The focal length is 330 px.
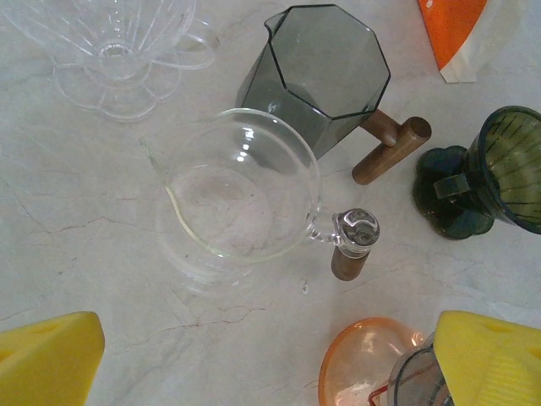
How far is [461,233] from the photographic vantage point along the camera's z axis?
313mm

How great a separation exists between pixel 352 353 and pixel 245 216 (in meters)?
0.14

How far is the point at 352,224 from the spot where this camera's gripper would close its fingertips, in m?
0.09

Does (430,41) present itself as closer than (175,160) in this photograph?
No

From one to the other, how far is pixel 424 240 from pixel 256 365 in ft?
0.63

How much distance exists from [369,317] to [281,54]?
21.5cm

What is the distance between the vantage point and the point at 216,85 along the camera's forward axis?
0.28 m

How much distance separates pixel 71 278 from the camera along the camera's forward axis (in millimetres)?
222

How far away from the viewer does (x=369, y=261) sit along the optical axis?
29.0cm

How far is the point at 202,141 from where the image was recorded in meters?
0.27

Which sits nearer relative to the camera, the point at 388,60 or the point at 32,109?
the point at 32,109

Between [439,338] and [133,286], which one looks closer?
[439,338]

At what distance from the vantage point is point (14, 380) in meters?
0.06

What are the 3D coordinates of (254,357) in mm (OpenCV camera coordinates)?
(-8, 114, 245)

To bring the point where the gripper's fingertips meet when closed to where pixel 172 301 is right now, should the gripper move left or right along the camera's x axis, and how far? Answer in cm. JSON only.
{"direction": "left", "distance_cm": 6.7}

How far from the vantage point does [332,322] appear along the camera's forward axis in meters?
0.27

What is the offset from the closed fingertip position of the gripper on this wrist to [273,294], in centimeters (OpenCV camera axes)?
(0.5, 3.6, 16.7)

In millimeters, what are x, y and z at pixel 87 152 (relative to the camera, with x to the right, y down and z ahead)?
(-131, -38, 243)

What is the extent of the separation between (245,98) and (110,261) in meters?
0.15

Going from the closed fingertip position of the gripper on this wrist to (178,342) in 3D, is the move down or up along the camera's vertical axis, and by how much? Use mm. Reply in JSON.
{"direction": "down", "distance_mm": 63}

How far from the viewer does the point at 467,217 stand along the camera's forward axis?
317mm

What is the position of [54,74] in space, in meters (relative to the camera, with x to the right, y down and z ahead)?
(-0.159, -0.097, 0.247)

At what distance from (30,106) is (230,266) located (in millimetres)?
186

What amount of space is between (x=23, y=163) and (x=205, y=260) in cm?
14.4

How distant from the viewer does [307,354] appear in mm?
257

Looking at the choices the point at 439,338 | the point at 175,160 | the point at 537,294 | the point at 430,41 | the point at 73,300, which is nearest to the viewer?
the point at 439,338

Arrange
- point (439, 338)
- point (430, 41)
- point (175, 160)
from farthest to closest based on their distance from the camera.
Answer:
point (430, 41) > point (175, 160) > point (439, 338)
